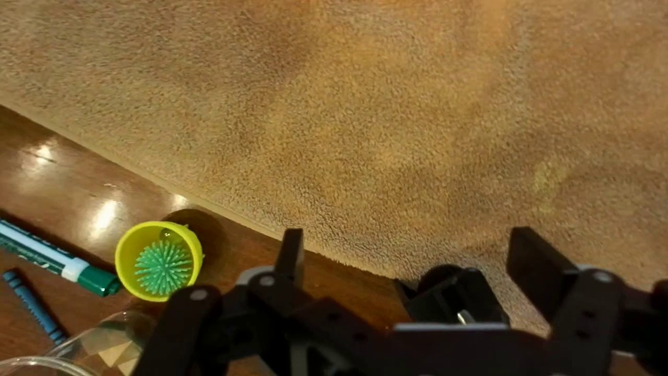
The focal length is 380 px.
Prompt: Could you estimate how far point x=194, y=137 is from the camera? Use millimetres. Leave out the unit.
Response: 285

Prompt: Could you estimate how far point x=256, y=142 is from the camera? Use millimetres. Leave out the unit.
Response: 286

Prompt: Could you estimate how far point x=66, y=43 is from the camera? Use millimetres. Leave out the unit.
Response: 277

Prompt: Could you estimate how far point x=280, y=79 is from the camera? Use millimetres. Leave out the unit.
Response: 280

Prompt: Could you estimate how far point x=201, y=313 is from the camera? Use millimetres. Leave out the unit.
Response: 99

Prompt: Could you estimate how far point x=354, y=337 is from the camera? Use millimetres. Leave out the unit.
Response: 85

